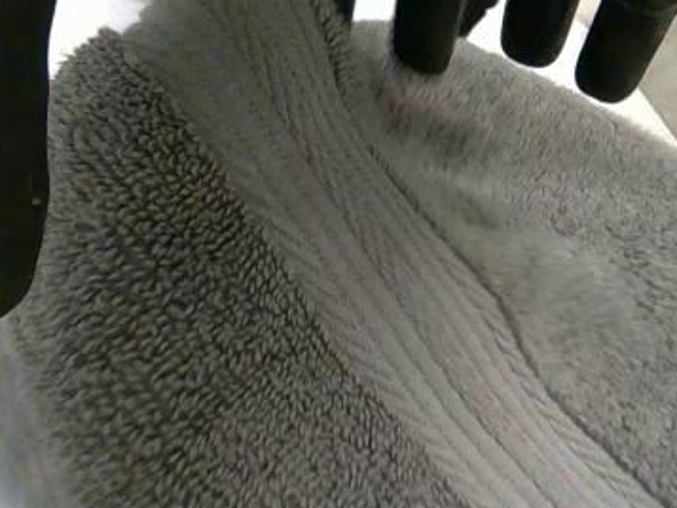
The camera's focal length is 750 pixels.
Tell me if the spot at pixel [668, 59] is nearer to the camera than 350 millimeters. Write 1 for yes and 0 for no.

0

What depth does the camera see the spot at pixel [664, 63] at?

It's 86 centimeters away.

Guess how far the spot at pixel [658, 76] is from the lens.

It's about 86 centimeters away.

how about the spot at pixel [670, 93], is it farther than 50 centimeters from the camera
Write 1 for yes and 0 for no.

1

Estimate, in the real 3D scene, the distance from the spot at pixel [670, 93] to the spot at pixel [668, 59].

Somewhere around 4 centimeters.

